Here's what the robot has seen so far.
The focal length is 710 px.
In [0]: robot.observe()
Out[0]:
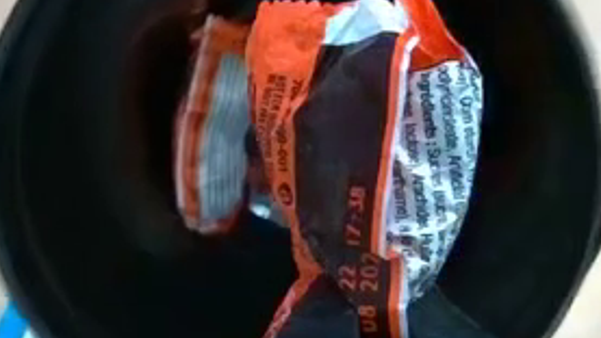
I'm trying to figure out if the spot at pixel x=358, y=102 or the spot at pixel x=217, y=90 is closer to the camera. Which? spot at pixel x=358, y=102
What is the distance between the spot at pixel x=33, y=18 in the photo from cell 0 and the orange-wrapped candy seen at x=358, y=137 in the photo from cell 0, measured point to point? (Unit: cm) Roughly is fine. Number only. 10
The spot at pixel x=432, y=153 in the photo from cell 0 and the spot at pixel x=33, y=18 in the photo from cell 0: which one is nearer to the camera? spot at pixel x=432, y=153 in the photo from cell 0
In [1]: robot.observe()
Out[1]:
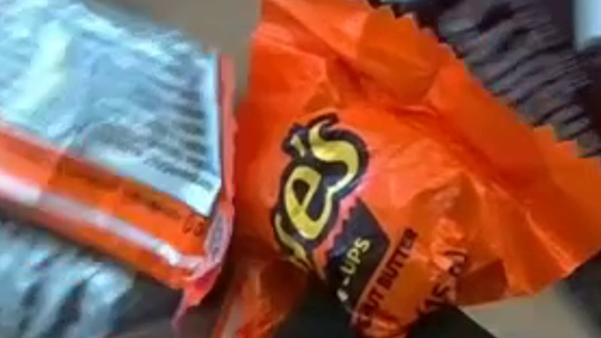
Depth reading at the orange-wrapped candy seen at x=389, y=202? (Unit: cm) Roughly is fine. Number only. 9
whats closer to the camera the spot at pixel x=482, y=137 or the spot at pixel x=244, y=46 spot at pixel x=482, y=137
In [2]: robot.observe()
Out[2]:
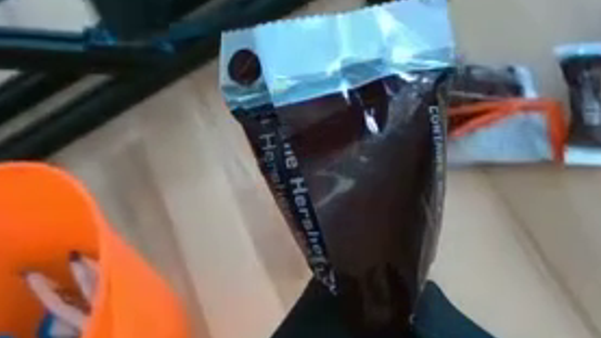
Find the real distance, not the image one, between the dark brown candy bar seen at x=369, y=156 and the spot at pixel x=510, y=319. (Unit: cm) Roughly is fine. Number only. 30
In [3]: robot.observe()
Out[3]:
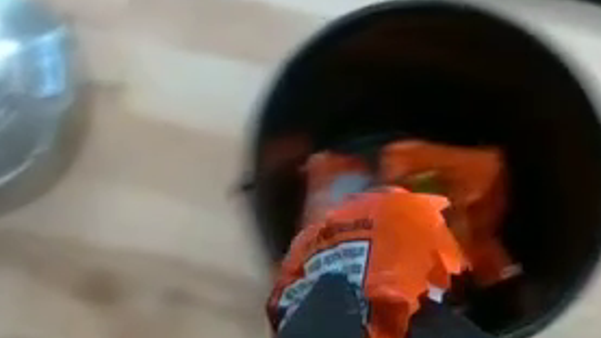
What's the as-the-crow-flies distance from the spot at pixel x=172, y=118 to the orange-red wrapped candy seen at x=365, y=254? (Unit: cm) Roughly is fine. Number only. 31
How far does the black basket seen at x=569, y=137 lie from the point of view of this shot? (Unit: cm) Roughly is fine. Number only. 31
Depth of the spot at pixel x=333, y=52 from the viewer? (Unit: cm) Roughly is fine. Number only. 30
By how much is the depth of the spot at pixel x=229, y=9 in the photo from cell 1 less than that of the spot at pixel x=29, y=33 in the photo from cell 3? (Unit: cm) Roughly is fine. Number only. 25
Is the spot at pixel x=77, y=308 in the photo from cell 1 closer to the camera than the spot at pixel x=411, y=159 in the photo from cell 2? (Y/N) N.
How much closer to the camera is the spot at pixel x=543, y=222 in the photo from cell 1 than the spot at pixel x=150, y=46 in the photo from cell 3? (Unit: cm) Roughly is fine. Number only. 33
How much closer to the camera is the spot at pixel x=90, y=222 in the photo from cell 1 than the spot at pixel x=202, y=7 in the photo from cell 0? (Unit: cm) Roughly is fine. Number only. 14
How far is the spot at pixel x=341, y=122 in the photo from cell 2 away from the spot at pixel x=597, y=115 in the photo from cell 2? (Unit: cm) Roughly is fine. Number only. 32
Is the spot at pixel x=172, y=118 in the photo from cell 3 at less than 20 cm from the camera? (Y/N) N.
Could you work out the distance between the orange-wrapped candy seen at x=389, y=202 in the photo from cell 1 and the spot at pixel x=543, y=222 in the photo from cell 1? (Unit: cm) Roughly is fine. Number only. 2
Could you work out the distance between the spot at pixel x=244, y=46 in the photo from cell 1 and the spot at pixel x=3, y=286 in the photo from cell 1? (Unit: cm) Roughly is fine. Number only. 6
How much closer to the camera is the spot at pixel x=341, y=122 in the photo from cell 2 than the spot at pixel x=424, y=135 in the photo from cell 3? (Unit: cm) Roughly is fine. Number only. 30
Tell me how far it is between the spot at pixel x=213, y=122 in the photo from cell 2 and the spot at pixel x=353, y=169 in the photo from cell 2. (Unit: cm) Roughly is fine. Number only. 40
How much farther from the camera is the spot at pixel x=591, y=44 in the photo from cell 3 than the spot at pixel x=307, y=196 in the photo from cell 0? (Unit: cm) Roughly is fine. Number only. 32
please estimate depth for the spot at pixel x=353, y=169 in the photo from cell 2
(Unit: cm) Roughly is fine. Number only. 9
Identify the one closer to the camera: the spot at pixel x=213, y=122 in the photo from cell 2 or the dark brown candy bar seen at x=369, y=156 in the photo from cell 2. dark brown candy bar seen at x=369, y=156 in the photo from cell 2
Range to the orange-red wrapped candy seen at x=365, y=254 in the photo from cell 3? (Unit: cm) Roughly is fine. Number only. 11
